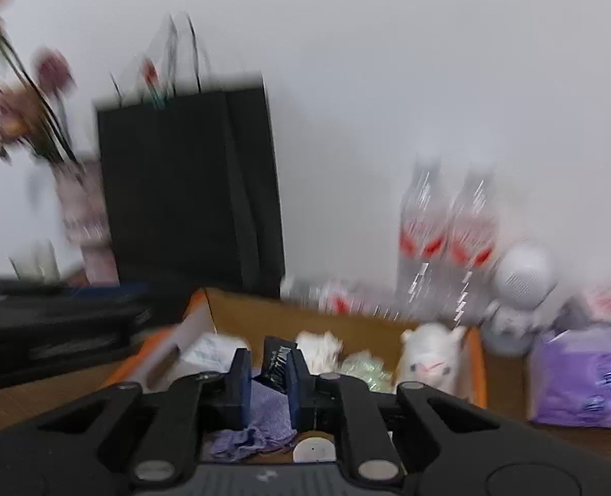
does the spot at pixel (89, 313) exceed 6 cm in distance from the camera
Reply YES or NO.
YES
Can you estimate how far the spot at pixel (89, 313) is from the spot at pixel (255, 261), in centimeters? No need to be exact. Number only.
38
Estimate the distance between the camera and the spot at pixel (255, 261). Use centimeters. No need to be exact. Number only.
50
